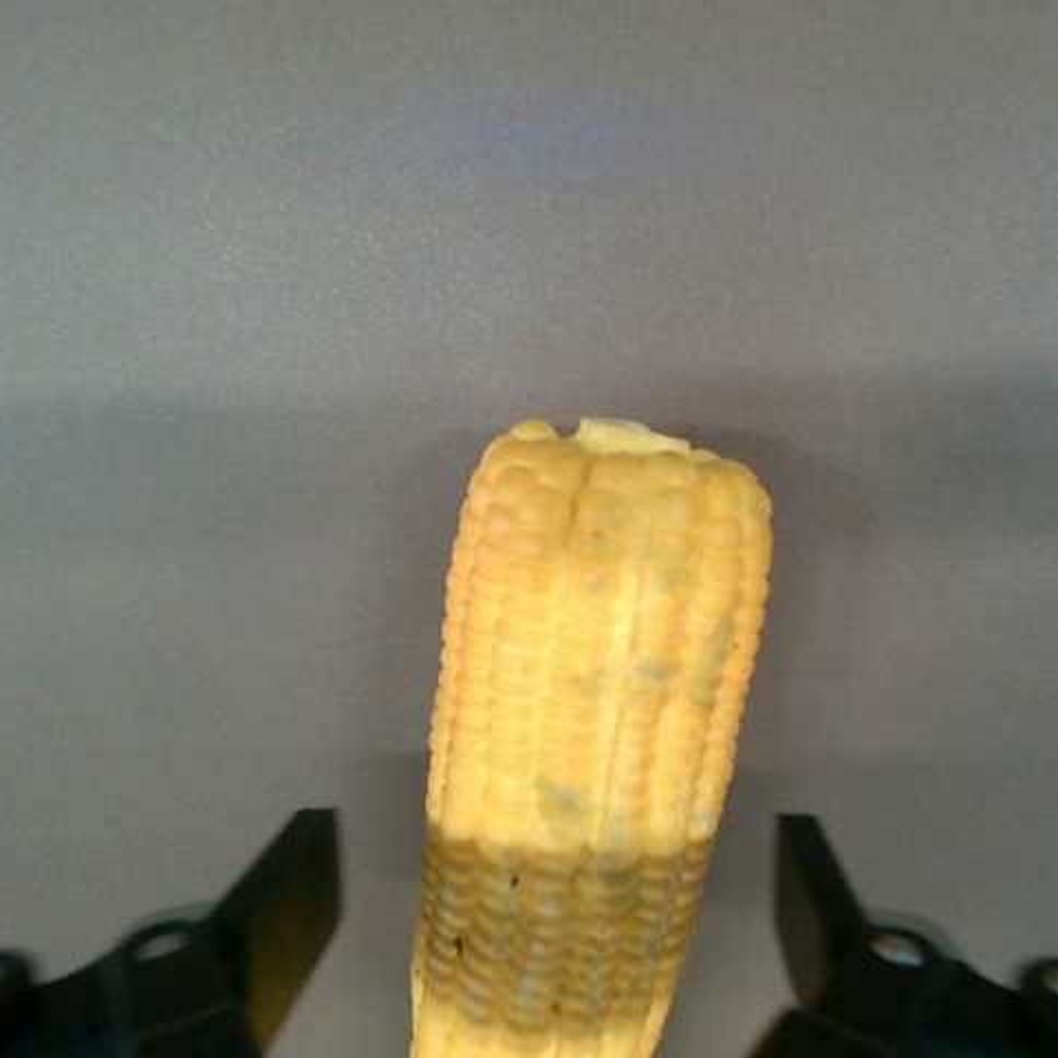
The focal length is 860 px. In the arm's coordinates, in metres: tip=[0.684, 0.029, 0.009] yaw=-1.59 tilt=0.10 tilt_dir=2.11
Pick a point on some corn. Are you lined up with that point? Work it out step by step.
Corn: at (596, 706)
Spot straight below the gripper: (564, 842)
Gap right in the image: about 0.011 m
Gap up in the image: about 0.041 m
Image right, in the arm's axes = (cos(yaw), sin(yaw)) = (cos(-1.59), sin(-1.59)) = (-0.019, -1.000)
Image up, in the arm's axes = (-sin(yaw), cos(yaw)) = (1.000, -0.019)
Move = gap right * image right + gap up * image up = 0.011 * (-0.019, -1.000) + 0.041 * (1.000, -0.019) = (0.041, -0.012) m
Target = tip + move = (0.684, 0.029) + (0.041, -0.012) = (0.725, 0.017) m
Length of the move = sqrt(0.041^2 + (-0.012)^2) = 0.043 m
Lined up (within 0.02 m)? 0.043 >= 0.02, so no
